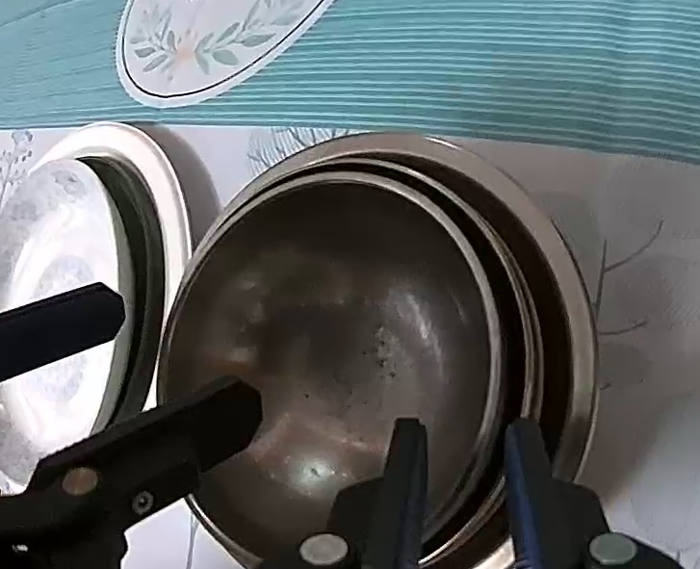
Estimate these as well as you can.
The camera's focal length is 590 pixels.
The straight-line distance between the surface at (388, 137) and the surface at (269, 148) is 111 millimeters.
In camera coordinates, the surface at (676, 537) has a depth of 159 millimeters.
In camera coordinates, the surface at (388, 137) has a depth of 177 millimeters.
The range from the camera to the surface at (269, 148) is 274 millimeters.
